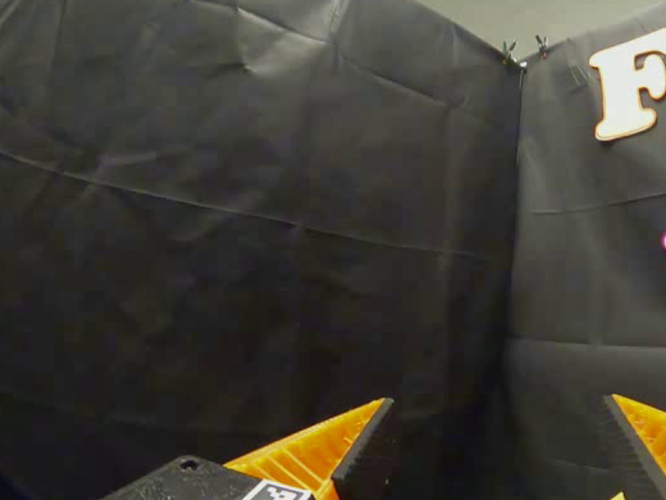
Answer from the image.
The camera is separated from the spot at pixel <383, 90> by 83.2 cm.
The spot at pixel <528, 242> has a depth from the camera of 97.4 cm.
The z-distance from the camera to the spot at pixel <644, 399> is 61.1 cm.
